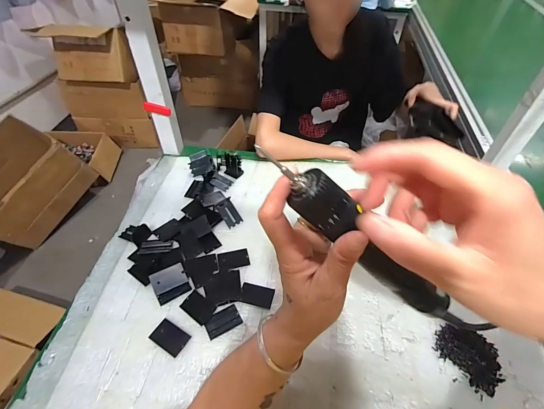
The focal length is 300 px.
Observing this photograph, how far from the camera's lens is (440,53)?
1.172 metres

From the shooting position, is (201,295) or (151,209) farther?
(151,209)

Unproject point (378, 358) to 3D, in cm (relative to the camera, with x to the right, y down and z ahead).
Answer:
(15.6, 22.4, 44.4)

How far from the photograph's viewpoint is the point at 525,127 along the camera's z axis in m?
0.586

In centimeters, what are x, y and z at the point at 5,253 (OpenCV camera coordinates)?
(-124.0, 23.0, 141.5)

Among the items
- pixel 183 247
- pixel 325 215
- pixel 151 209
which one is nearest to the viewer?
pixel 325 215

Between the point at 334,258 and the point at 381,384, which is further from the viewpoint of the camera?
the point at 381,384

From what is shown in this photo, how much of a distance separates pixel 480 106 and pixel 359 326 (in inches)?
96.92

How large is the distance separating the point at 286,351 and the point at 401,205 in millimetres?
168

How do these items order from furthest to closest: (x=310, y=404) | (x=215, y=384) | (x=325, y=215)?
1. (x=310, y=404)
2. (x=215, y=384)
3. (x=325, y=215)

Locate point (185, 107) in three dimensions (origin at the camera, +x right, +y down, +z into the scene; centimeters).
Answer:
(-67.3, -75.2, 235.9)

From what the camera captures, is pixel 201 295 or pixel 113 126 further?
pixel 113 126

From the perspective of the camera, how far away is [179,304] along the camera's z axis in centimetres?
49.8

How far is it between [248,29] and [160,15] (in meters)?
0.565

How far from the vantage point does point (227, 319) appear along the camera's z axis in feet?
1.574

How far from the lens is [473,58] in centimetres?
221.5

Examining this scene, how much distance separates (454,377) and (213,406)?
34.4cm

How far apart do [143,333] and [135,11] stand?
54.5cm

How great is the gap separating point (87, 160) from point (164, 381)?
1.801 metres

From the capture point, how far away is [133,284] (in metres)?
0.518

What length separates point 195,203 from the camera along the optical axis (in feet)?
2.101

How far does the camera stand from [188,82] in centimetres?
220.3

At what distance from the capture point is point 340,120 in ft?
3.219
